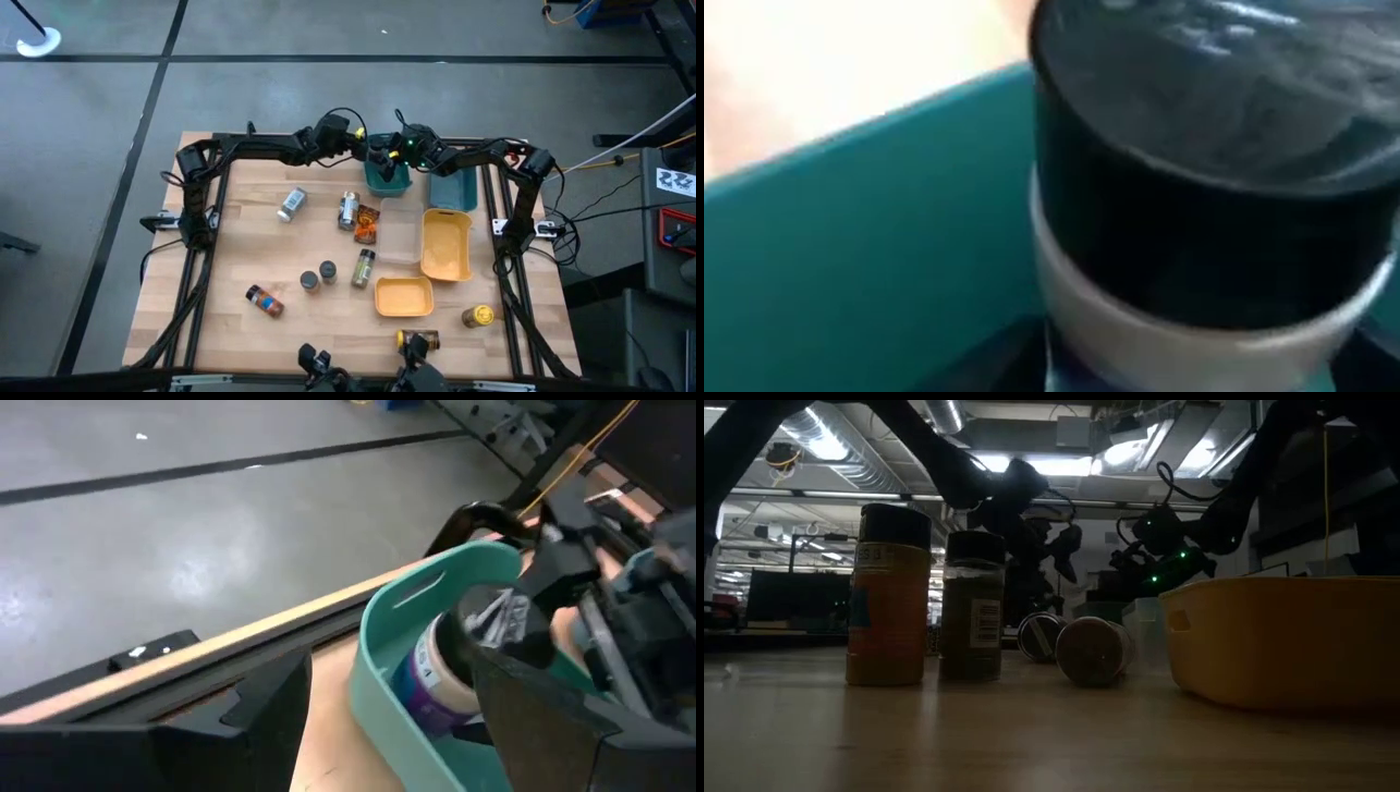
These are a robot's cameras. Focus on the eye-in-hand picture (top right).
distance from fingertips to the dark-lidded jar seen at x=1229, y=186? About 2.4 in.
